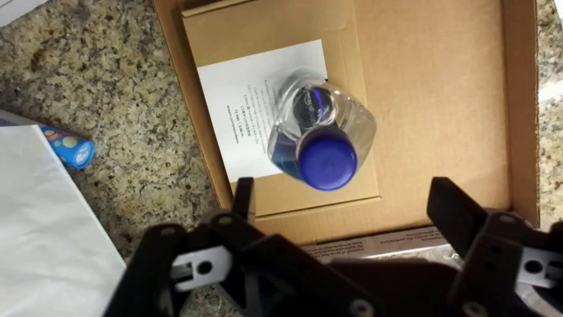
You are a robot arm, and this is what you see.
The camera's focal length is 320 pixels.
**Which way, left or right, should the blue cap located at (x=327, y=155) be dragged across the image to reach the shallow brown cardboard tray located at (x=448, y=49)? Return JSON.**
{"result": "right"}

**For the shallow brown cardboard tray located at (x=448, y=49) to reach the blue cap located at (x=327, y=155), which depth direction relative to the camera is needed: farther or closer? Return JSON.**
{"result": "closer"}

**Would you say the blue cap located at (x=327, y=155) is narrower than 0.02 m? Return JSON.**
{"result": false}

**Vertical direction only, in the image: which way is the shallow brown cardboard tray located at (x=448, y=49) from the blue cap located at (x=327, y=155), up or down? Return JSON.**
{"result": "up"}

